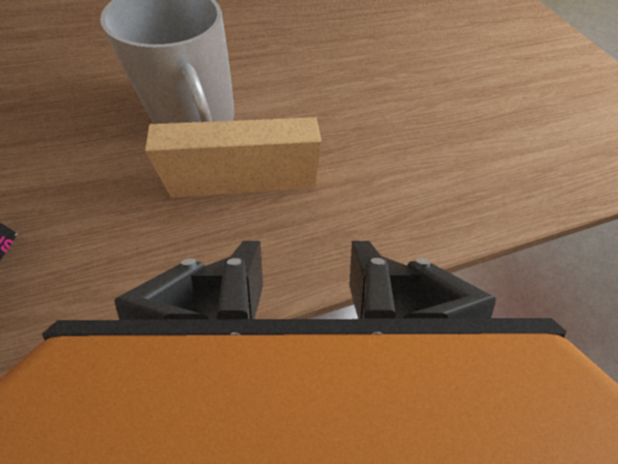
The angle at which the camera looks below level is 61°.
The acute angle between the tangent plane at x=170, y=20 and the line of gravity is 1°.
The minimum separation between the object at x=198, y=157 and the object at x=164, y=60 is 1 cm.
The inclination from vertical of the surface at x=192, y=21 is 1°.
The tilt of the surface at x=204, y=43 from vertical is 0°.
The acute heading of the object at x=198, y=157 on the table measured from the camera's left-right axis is 8°.
